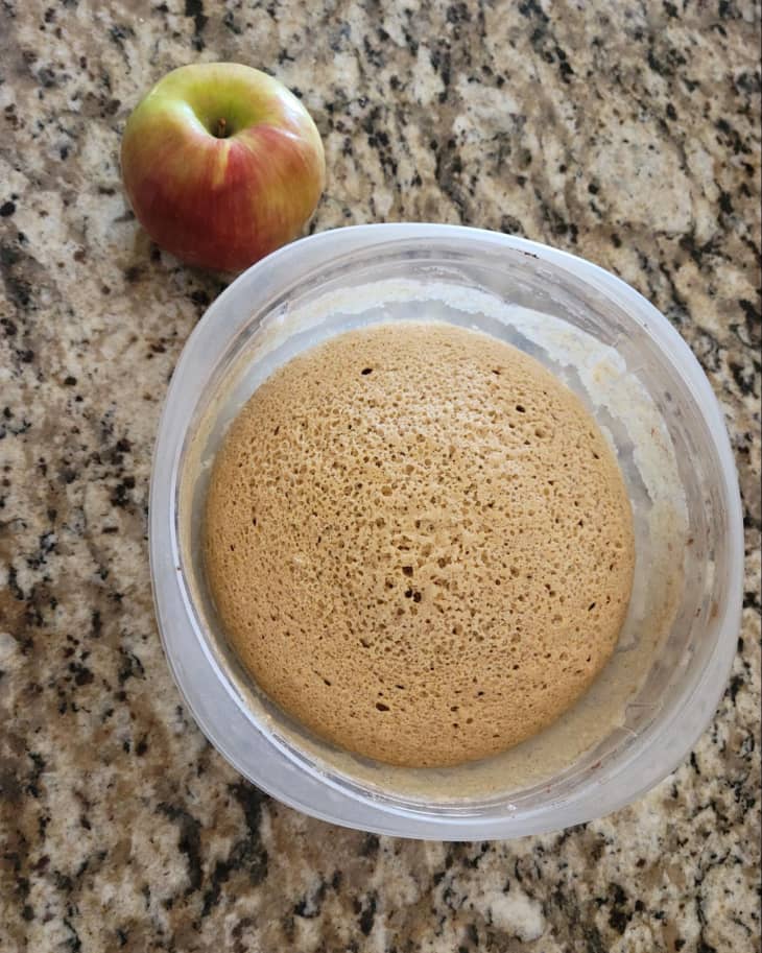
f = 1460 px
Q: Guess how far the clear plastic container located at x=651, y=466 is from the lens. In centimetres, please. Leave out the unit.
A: 58.8
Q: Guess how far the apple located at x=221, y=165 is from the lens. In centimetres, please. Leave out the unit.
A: 55.0
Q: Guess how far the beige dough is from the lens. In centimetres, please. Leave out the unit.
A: 53.6
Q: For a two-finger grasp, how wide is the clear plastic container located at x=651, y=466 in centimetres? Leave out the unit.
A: 23.3
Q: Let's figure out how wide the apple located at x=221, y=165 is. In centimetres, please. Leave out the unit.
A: 7.8
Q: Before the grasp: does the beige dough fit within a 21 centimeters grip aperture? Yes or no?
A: yes
